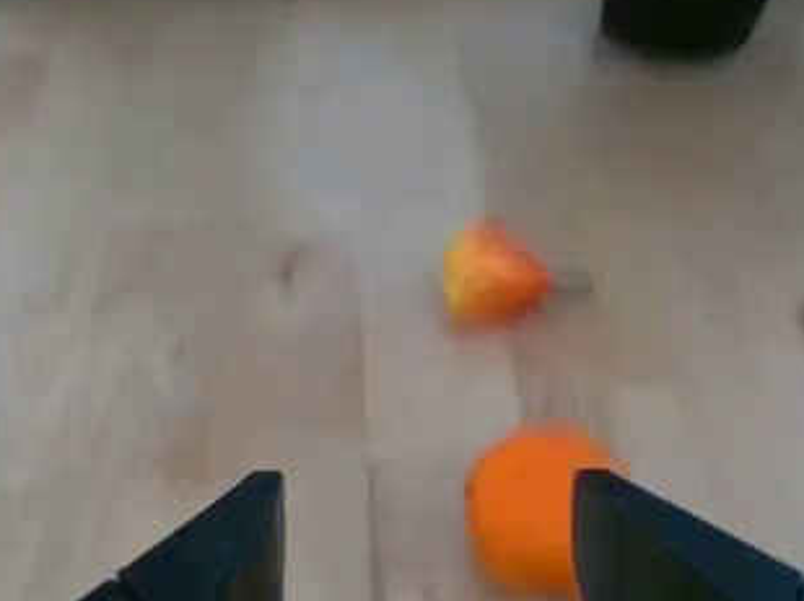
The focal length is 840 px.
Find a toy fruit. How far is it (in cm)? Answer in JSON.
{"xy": [522, 483], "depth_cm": 20.7}
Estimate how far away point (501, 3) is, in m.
0.400
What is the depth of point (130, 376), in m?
0.271
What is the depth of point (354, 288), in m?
0.290
